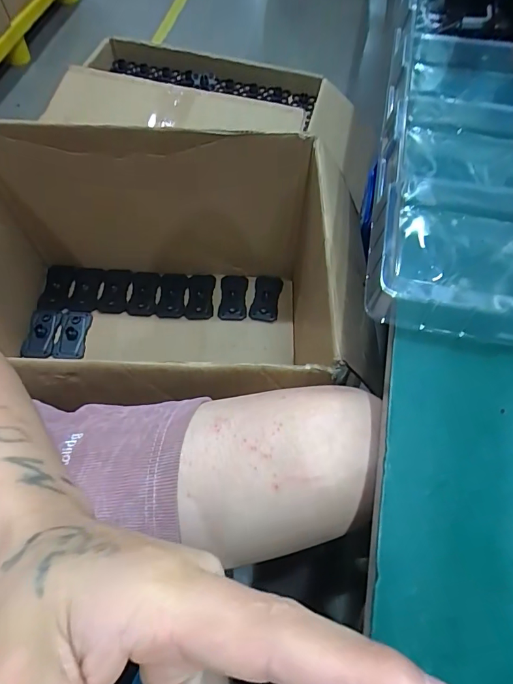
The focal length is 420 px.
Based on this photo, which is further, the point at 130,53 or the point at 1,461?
the point at 130,53

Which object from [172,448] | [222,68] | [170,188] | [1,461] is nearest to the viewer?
[1,461]

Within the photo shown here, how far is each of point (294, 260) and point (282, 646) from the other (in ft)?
2.677

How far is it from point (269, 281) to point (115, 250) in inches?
13.41

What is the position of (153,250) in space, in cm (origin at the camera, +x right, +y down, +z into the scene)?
(-21.8, -19.2, 87.7)

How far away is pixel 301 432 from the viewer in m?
0.271

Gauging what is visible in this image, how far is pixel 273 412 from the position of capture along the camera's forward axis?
0.287 m

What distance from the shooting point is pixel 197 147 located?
678 mm

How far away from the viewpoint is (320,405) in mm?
280

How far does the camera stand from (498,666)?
0.639 feet

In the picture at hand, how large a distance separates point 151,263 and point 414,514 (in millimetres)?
812

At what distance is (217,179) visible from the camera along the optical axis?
0.726m

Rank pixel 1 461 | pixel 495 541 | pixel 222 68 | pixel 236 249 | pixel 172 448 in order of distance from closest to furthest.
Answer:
pixel 1 461 < pixel 495 541 < pixel 172 448 < pixel 236 249 < pixel 222 68

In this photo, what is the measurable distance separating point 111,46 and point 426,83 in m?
1.099

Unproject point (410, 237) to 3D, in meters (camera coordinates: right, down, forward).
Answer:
(0.128, -0.087, 0.347)

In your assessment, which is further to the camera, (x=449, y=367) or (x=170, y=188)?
(x=170, y=188)

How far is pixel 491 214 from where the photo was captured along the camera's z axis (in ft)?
1.036

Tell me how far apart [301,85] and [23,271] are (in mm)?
847

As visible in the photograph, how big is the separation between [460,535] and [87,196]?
0.786 metres

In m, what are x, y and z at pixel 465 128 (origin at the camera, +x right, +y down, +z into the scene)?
(0.178, -0.181, 0.354)

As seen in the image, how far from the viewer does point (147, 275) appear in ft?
3.120

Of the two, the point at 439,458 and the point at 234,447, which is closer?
the point at 439,458

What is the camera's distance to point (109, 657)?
10.8 centimetres
